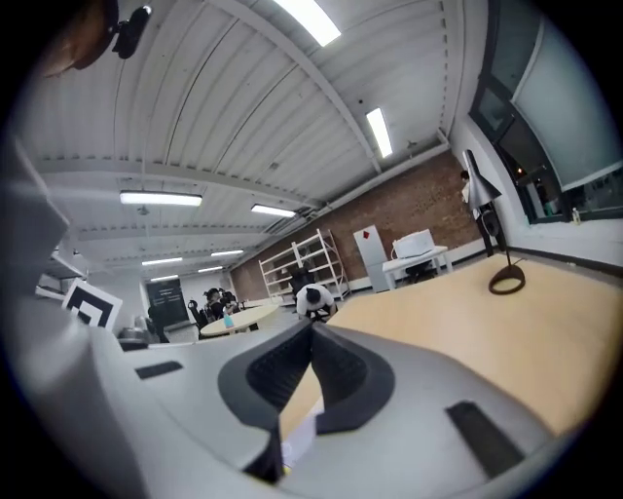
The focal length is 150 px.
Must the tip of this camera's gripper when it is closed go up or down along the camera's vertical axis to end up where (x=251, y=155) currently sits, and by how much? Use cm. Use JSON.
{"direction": "up", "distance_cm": 140.7}

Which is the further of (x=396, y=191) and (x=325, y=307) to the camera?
(x=396, y=191)

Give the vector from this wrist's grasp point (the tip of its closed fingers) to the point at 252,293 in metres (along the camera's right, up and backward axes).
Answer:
(-2.320, -1.806, -5.483)

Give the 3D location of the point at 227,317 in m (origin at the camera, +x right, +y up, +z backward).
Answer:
(-0.781, -0.654, -1.204)

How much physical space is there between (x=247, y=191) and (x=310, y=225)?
257.4 cm

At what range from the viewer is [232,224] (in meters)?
3.746

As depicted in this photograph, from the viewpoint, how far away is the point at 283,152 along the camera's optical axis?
6.611 ft

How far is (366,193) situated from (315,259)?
2.438 meters

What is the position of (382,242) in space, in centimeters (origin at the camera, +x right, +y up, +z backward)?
(181.7, 15.0, -346.0)

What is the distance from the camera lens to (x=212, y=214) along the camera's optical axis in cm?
292.4

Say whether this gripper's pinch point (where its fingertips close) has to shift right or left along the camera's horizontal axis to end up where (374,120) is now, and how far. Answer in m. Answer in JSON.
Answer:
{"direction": "right", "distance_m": 0.817}

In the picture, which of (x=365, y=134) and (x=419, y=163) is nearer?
(x=365, y=134)

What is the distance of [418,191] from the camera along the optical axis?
2.822 meters

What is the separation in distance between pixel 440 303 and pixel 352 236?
11.760 feet

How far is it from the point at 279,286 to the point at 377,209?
3.997 metres

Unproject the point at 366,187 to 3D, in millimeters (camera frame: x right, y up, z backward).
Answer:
(1381, 1476, -3289)

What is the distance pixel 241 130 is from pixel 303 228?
3592 mm

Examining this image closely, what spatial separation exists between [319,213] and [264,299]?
376.8 cm

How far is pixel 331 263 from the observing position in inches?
155.10

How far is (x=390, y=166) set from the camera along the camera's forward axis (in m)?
2.998

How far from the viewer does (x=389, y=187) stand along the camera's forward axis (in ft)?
10.481

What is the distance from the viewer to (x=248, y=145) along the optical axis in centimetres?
166.4

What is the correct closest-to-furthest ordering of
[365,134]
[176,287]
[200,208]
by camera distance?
1. [365,134]
2. [200,208]
3. [176,287]

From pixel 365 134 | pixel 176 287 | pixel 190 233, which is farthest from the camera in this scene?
pixel 176 287

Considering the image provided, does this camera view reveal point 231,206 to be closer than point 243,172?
No

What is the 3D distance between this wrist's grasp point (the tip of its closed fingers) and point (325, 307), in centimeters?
221.3

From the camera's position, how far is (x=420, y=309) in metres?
0.472
